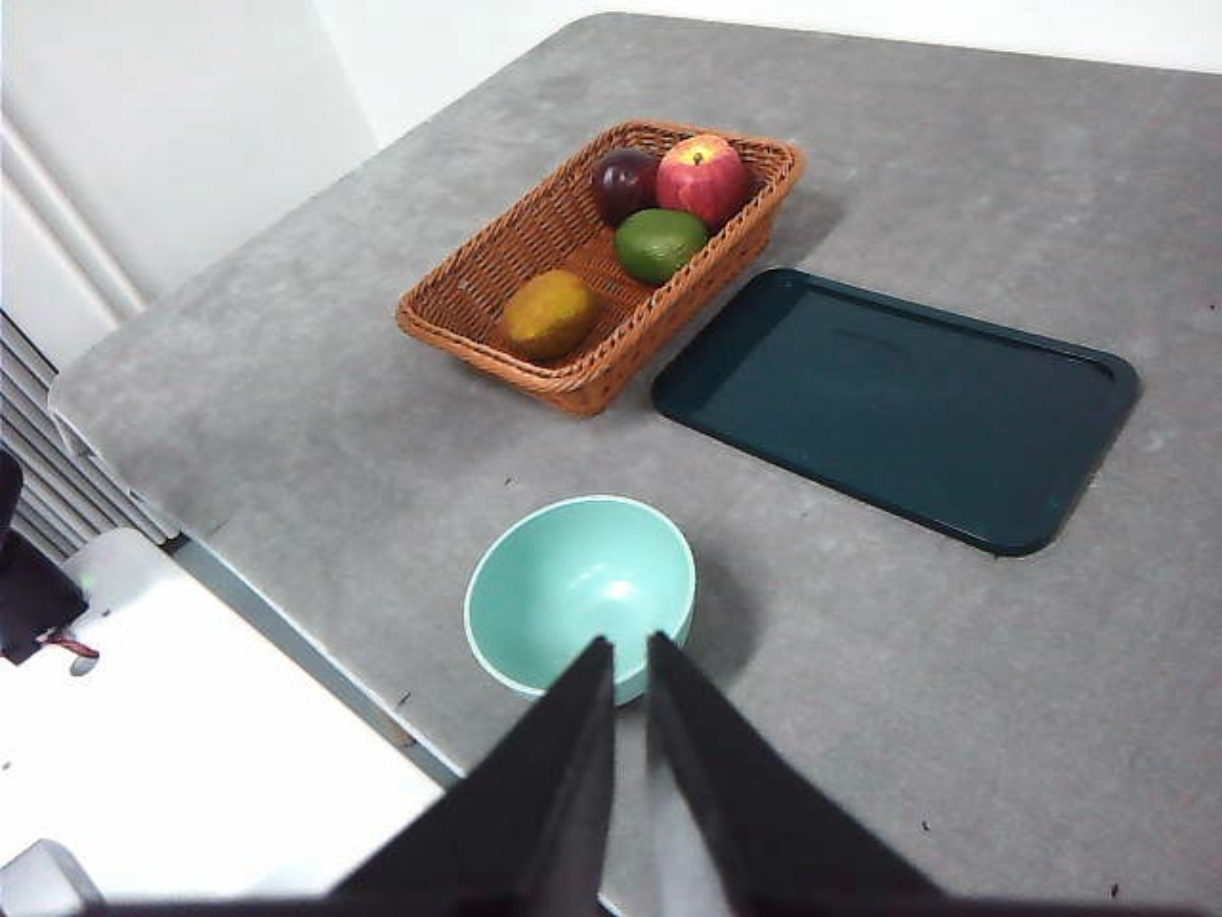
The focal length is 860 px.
Question: After turning this image 90 degrees to the left, is the dark tray seen at 965,425 in the bottom or top half?
Answer: Top

Question: In a per-half count of items, which half's total, left or right, does the dark tray seen at 965,425 not add to?
Answer: Left

